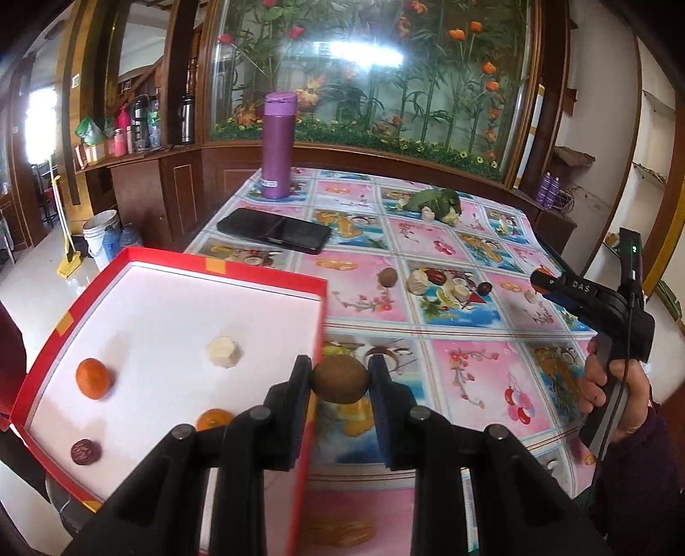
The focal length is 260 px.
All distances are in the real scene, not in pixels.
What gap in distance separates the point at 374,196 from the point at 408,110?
38.94 inches

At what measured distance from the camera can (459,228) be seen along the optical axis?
526 millimetres

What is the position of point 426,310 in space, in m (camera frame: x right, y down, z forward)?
(0.105, 0.019, 0.303)

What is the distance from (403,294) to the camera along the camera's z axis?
1.052 feet

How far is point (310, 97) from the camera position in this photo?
1.06 metres

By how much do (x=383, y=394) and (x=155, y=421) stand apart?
0.18 metres

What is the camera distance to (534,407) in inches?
8.05

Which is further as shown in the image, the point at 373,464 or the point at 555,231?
the point at 555,231

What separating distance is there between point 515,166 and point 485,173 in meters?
0.22

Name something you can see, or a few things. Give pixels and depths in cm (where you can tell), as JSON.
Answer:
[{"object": "purple bottle", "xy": [277, 145], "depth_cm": 43.7}, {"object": "dark red date", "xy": [86, 451]}, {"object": "pale chunk", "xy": [223, 351], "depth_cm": 19.4}, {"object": "brown round fruit", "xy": [340, 380], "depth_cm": 10.8}, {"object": "black phone", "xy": [276, 228], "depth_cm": 37.9}]

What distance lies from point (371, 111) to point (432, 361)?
1372mm

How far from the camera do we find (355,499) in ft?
0.46

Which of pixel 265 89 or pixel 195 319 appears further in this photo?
pixel 265 89

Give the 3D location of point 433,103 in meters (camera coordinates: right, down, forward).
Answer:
(0.514, -1.043, 1.087)

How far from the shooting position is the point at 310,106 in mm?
1095

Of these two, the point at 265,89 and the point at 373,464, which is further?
the point at 265,89

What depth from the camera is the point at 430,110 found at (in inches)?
44.04

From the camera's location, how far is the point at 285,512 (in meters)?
0.13
